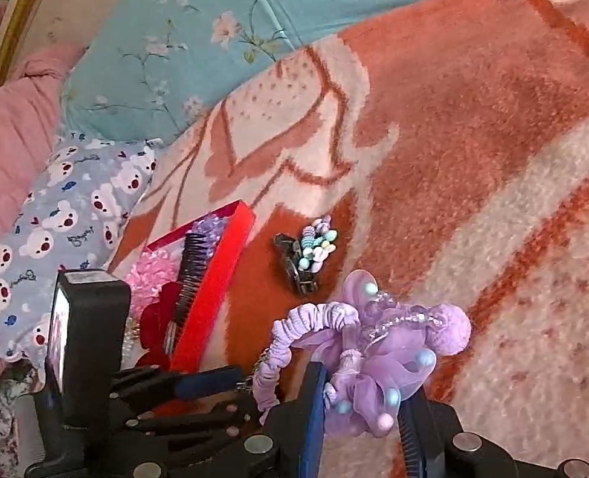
### Camera distance of point (150, 351)? A rough figure will do. Tell me briefly.
I'd estimate 33 cm.

### Could you estimate how far point (312, 91) is from the camera? A rough figure will do. Tell me briefly.
Estimated at 50 cm.

### point (514, 259) further from lens than point (136, 400)
Yes or no?
No.

